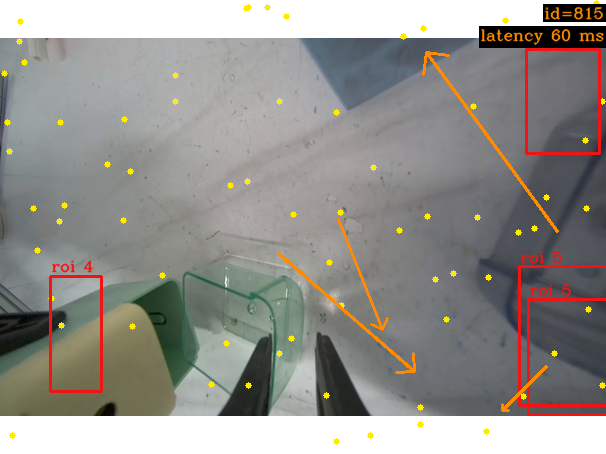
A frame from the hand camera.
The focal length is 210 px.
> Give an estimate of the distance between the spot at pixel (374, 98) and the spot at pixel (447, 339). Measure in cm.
9.9 cm.
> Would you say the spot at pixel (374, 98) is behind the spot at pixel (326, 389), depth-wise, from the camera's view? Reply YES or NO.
YES.
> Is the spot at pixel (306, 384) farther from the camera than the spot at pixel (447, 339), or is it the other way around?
The spot at pixel (306, 384).
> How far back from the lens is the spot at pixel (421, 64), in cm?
7.7 cm.
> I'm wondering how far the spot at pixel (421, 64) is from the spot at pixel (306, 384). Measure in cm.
15.1 cm.
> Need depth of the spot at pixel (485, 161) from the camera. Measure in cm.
7.7 cm.
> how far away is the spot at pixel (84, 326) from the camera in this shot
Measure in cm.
7.9 cm.
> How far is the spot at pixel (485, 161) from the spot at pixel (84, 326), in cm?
15.9 cm.
